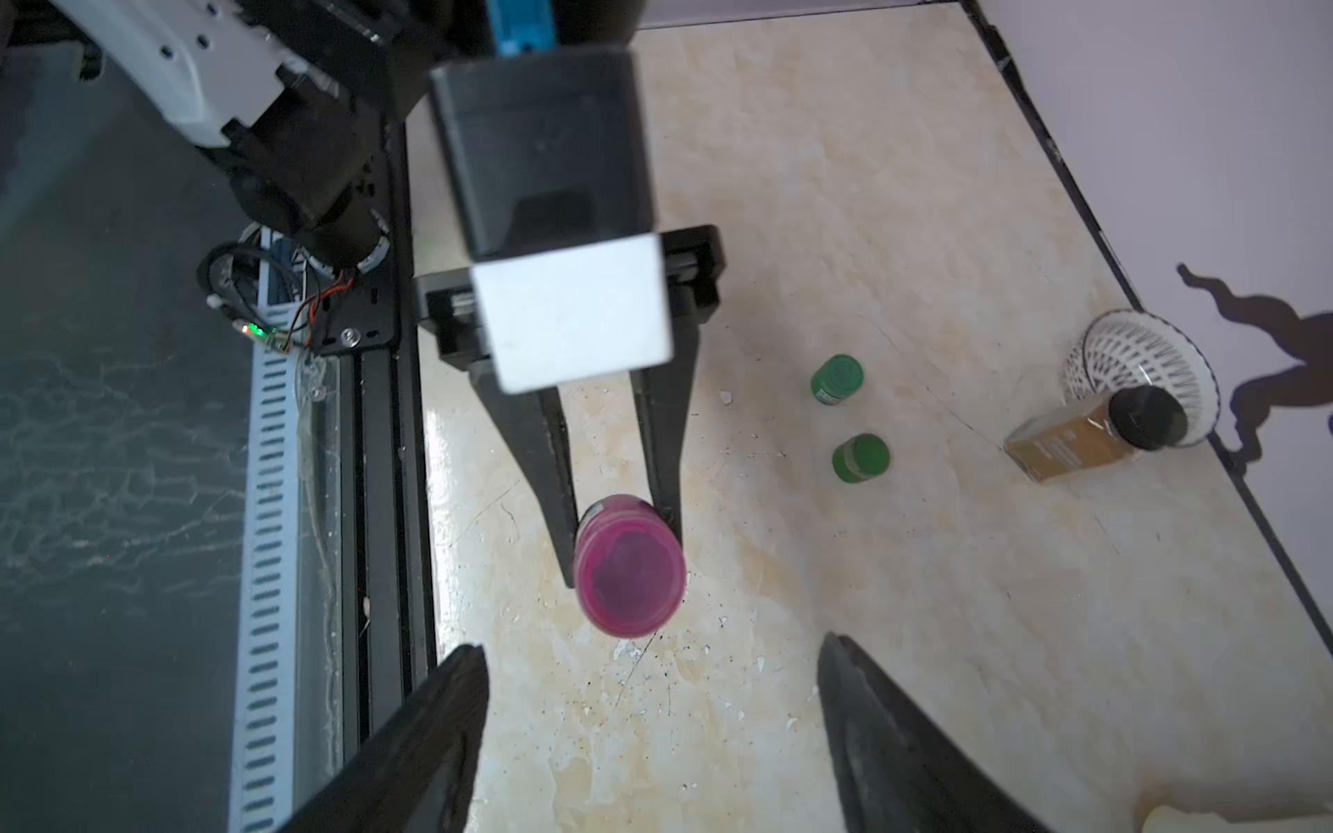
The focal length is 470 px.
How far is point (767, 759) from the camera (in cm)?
33.3
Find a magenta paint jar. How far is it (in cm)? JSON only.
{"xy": [627, 548], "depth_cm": 13.8}
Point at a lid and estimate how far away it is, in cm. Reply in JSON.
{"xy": [1150, 423], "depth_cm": 32.2}
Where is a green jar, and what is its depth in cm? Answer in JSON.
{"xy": [840, 377], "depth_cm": 39.5}
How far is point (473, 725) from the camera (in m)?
0.09
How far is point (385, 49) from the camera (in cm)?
16.3
